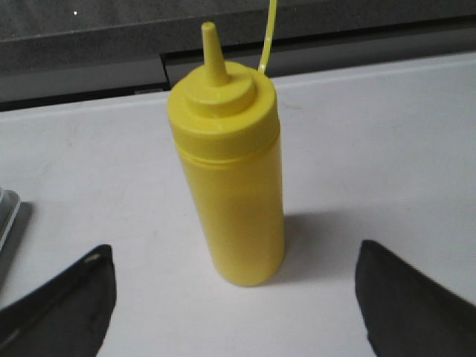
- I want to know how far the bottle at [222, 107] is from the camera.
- Around 0.181 meters.
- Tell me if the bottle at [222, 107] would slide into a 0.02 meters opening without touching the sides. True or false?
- false
